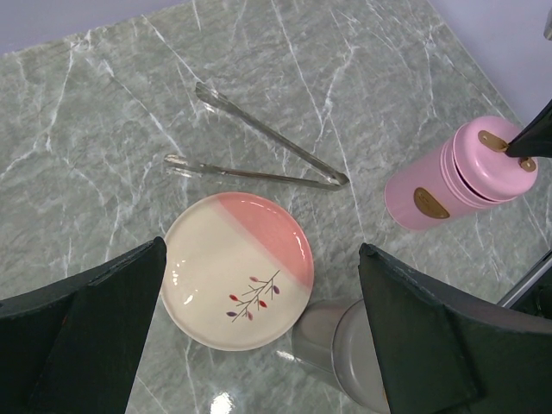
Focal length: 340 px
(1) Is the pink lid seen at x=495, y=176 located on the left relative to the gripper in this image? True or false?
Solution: False.
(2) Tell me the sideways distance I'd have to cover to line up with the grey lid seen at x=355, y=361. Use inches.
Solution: Right by 3.1 inches.
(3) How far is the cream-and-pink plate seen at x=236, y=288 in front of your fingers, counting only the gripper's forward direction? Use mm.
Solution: 122 millimetres.
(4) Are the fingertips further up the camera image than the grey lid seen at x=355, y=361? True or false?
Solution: True.
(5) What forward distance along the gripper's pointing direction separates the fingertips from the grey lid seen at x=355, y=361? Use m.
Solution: 0.006 metres.
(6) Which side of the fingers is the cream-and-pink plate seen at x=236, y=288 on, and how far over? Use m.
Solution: Left by 0.046 metres.
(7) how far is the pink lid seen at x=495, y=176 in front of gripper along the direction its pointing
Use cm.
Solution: 19.5 centimetres.
